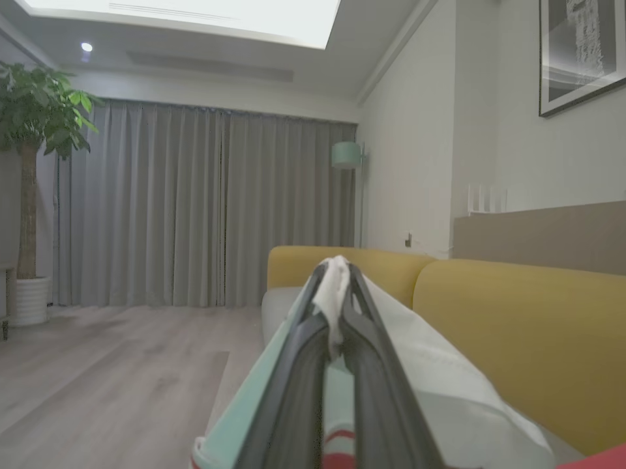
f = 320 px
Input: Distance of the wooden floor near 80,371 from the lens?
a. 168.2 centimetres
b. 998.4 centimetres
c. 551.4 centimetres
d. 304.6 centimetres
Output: a
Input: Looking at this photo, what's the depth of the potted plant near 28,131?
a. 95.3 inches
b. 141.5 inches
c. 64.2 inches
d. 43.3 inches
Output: a
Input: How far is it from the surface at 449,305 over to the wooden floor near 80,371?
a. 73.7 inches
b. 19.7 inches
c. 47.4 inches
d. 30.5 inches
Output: a
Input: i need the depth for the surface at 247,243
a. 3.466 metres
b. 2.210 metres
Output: a
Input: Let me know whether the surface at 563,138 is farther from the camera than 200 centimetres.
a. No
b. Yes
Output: a
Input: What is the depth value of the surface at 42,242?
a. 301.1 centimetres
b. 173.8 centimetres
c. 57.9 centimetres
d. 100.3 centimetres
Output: a
